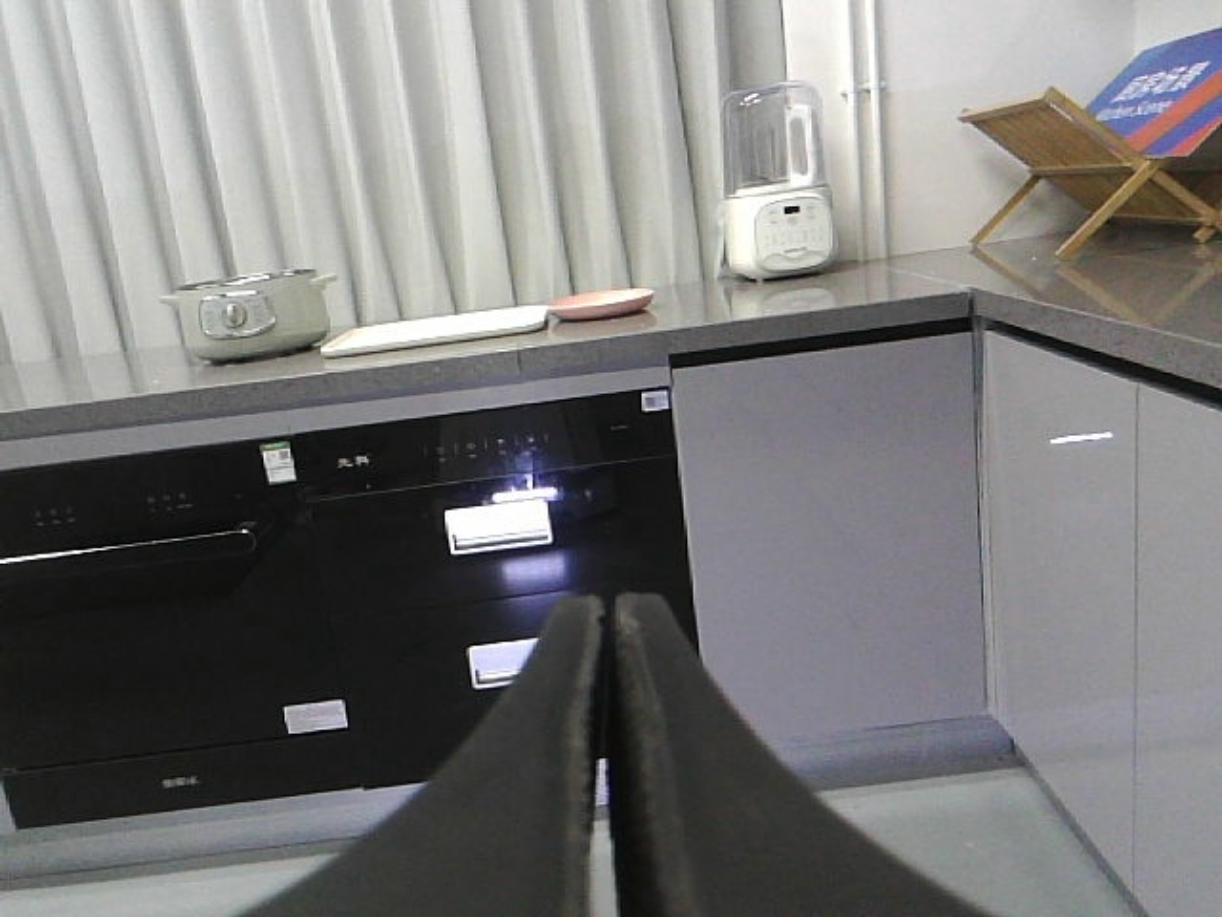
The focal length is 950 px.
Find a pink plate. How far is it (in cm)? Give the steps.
Location: (604, 304)
Edge pixels: (550, 310), (651, 299)
Apparent span = sqrt((651 - 550)^2 + (310 - 299)^2) = 102 px
Real span ≈ 17.7 cm
Depth = focal length * real span / apparent span = 950 * 17.7 / 102 = 164.9 cm
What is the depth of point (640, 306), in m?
1.645
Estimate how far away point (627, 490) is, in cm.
150.6
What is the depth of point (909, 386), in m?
1.462
